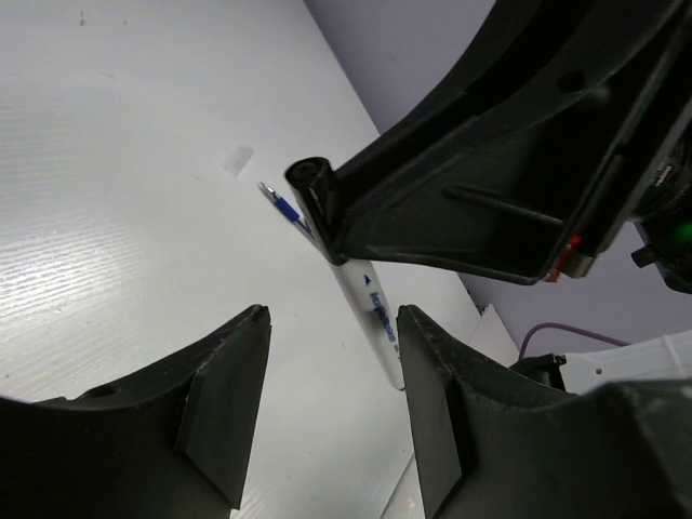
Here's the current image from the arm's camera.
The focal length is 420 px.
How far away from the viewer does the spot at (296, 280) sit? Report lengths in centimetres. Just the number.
42.2
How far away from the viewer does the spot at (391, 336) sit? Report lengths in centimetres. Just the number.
15.3
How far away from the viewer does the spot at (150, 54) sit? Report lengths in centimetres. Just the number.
39.6
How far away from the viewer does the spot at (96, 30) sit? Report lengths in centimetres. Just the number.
35.9
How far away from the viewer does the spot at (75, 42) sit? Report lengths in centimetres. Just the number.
33.7
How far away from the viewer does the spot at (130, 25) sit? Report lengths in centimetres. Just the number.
39.2
